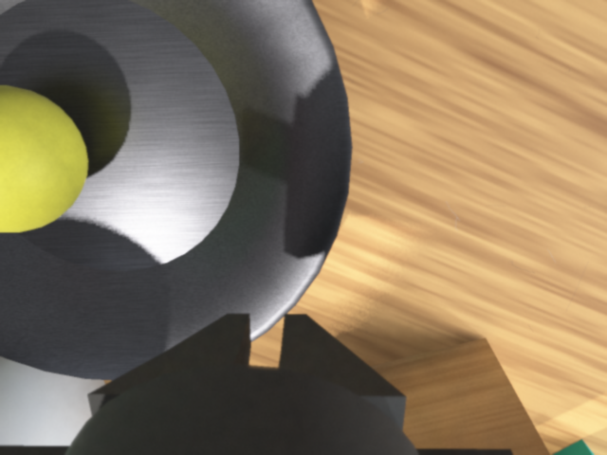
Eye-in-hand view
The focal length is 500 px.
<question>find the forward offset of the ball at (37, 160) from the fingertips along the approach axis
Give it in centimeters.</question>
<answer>1.1 centimeters</answer>
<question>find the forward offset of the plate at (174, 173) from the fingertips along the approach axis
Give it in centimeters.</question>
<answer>4.5 centimeters</answer>
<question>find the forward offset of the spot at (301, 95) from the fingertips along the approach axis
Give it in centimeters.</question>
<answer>3.4 centimeters</answer>
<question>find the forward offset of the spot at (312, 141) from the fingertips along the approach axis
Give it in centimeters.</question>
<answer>3.3 centimeters</answer>
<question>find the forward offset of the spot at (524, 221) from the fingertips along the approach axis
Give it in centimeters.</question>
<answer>4.7 centimeters</answer>
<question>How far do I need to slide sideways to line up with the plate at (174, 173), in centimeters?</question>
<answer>3.4 centimeters to the left</answer>
